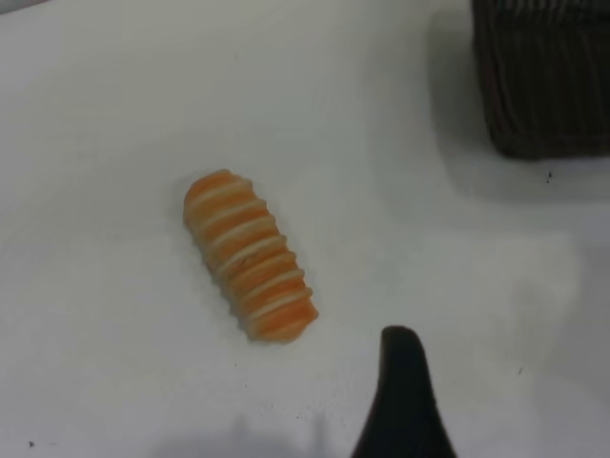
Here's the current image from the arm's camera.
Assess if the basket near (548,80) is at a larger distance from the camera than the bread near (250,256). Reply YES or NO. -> YES
